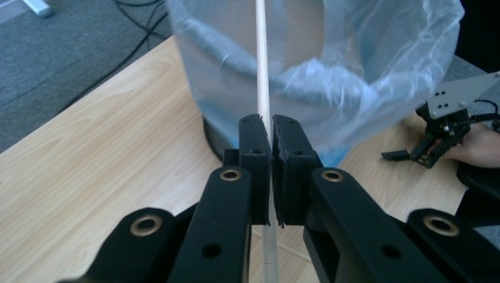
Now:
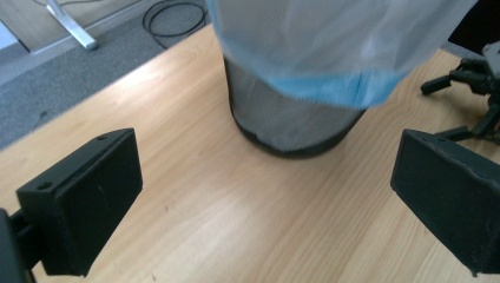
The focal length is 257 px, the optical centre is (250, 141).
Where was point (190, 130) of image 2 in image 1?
[166, 149]
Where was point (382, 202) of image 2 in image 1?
hidden
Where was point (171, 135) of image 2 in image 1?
[148, 154]
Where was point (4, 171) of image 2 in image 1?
out of view
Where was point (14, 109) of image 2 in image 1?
out of view
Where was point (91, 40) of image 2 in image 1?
[44, 6]
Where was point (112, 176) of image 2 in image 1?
on the gripper
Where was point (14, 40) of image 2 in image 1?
out of view
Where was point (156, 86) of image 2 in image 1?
[129, 101]
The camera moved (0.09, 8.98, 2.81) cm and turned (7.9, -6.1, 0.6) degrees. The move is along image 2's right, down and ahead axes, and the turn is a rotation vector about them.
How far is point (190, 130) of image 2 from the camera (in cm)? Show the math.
Same point in image 1: (166, 149)
Lens distortion: small
With the camera's turn undone = (166, 149) rotated by (-7.9, 6.1, -0.6) degrees = (195, 185)
Shift in y = 185 - 130 = 55 px
Pixels from centre = 185 - 141 = 44 px
Depth = (focal length * move down - pixels from centre * move ahead) / shift = (257 * 8.98 - 44 * 2.81) / 55 = (2307.86 - 123.64) / 55 = 2184.22 / 55 = 39.7 cm
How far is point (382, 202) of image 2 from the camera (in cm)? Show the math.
Same point in image 1: hidden, so can't triangulate
Depth: about 33.9 cm
